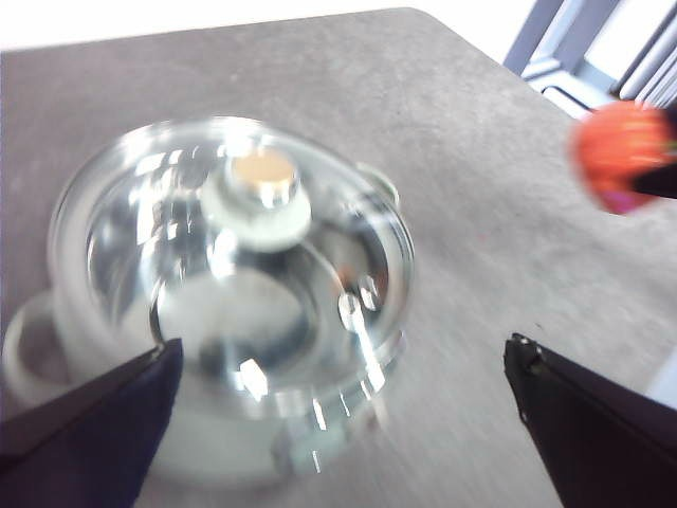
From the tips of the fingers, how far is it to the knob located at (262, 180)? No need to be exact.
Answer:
18 cm.
